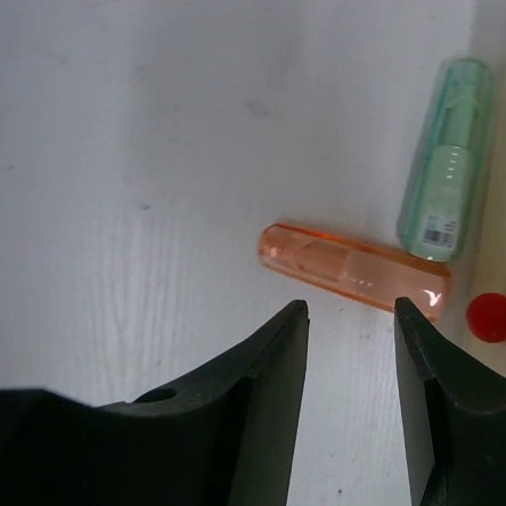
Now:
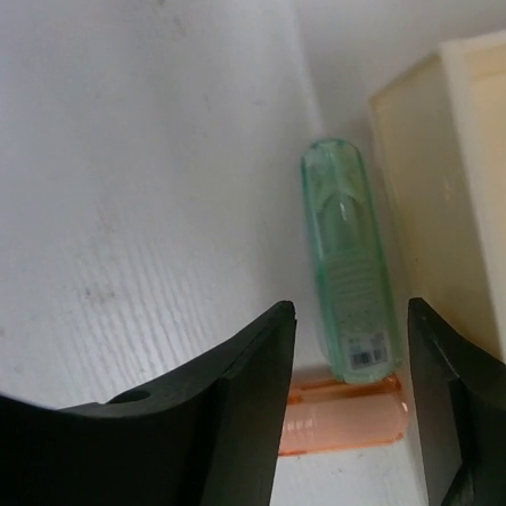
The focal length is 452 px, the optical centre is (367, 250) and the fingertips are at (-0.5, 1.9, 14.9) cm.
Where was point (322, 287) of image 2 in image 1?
[426, 167]
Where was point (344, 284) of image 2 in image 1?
[443, 171]
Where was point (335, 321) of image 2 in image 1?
[425, 198]
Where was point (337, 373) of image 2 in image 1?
[408, 242]
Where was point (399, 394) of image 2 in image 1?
[447, 281]
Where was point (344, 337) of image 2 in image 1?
[426, 213]
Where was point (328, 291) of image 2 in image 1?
[429, 172]
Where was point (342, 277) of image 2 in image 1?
[444, 165]
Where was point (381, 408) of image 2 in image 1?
[431, 286]
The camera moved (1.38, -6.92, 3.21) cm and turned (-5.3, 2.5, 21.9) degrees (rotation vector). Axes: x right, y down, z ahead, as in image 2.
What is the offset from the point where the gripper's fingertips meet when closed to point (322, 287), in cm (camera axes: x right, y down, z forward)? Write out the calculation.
In image 1: (426, 167)
Lens distortion: small
With the camera's turn undone = (426, 167) rotated by (5.3, -2.5, -21.9) degrees = (364, 111)
Parallax in y = 111 - 287 = -176 px
Pixels from centre = 111 - 250 = -139 px
Depth = (focal length * move down - pixels from centre * move ahead) / parallax = (452 * (-6.92) - (-139) * 3.21) / (-176) = (-3127.84 - (-446.19)) / (-176) = -2681.65 / (-176) = 15.2 cm
Right of the camera = (x - centre x) * depth / focal length = (322 - 367) * 15.2 / 452 = -1.5 cm
Down from the camera = (y - centre y) * depth / focal length = (287 - 250) * 15.2 / 452 = 1.2 cm
Offset = (right, down, depth) - fingertips = (-1.5, 1.2, 15.2) - (-0.5, 1.9, 14.9) = (-1.0, -0.7, 0.3) cm
Between the fingers? maybe
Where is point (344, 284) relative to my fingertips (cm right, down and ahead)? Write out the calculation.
In image 1: (443, 171)
Lens distortion: small
With the camera's turn undone = (443, 171) rotated by (5.3, -2.5, -21.9) degrees = (381, 109)
Parallax in y = 109 - 284 = -175 px
Pixels from centre = 109 - 250 = -141 px
Depth = (focal length * move down - pixels from centre * move ahead) / parallax = (452 * (-6.92) - (-141) * 3.21) / (-175) = (-3127.84 - (-452.61)) / (-175) = -2675.23 / (-175) = 15.3 cm
Right of the camera = (x - centre x) * depth / focal length = (344 - 367) * 15.3 / 452 = -0.8 cm
Down from the camera = (y - centre y) * depth / focal length = (284 - 250) * 15.3 / 452 = 1.2 cm
Offset = (right, down, depth) - fingertips = (-0.8, 1.2, 15.3) - (-0.5, 1.9, 14.9) = (-0.3, -0.7, 0.4) cm
Between the fingers? maybe
